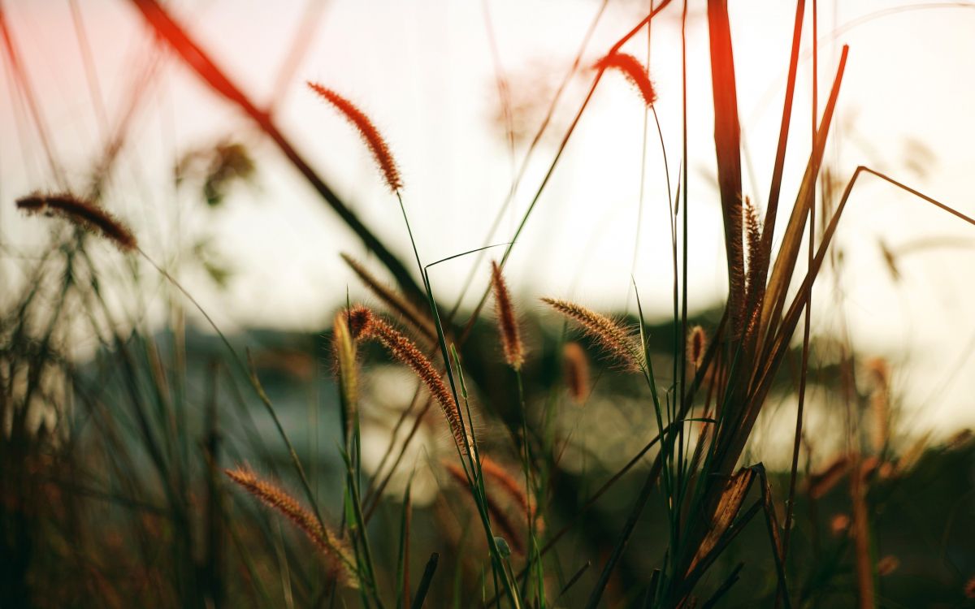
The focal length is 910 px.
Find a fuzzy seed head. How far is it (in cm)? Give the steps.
Pixel: (413, 361)
Edges: (357, 305), (466, 453)
Apparent size = √((466 - 357)² + (453 - 305)²) = 184 px
Actual size ≈ 9.4 cm
Distance = focal length × actual size / apparent size = 910 × 9.4 / 184 = 46.5 cm
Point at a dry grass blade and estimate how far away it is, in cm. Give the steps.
Pixel: (799, 215)
Edges: (761, 338), (847, 49)
Apparent size = √((847 - 761)² + (338 - 49)²) = 302 px
Actual size ≈ 14.4 cm
Distance = focal length × actual size / apparent size = 910 × 14.4 / 302 = 43.4 cm
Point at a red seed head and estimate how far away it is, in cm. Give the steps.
Pixel: (365, 133)
Edges: (310, 81), (401, 187)
Apparent size = √((401 - 310)² + (187 - 81)²) = 140 px
Actual size ≈ 8.2 cm
Distance = focal length × actual size / apparent size = 910 × 8.2 / 140 = 53.3 cm
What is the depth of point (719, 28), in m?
0.447
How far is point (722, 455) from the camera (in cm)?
42.2
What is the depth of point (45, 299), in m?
0.792
